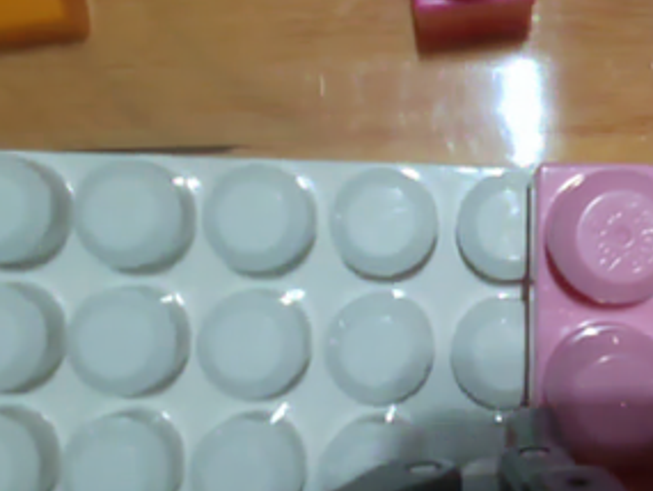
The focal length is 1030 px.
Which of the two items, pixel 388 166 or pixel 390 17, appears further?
pixel 390 17

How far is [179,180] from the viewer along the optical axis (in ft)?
0.885

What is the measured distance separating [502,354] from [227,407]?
2.83 inches

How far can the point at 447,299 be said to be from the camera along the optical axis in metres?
0.265

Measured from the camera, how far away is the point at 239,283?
27.1cm

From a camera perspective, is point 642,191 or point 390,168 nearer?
point 642,191

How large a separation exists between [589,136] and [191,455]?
137mm

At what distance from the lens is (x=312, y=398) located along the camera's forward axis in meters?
0.267

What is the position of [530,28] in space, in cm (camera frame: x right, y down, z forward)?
(5.7, -6.0, 28.2)

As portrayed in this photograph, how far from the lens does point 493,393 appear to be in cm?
25.3

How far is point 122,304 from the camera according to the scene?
262mm

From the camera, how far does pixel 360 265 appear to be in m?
0.255

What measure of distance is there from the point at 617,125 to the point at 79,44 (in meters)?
0.155

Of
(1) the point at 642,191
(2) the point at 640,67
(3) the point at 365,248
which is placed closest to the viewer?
(1) the point at 642,191

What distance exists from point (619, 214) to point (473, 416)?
91 millimetres

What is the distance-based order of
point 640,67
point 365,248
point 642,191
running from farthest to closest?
point 640,67 → point 365,248 → point 642,191

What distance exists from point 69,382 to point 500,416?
10.9 centimetres

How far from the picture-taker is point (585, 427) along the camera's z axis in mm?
184

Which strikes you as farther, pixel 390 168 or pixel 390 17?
pixel 390 17

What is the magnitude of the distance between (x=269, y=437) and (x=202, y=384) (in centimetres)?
2.2

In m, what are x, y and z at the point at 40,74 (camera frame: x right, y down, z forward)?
(-0.081, -0.049, 0.305)

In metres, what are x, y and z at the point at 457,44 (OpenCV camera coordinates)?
(0.037, -0.057, 0.289)

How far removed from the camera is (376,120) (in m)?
0.293
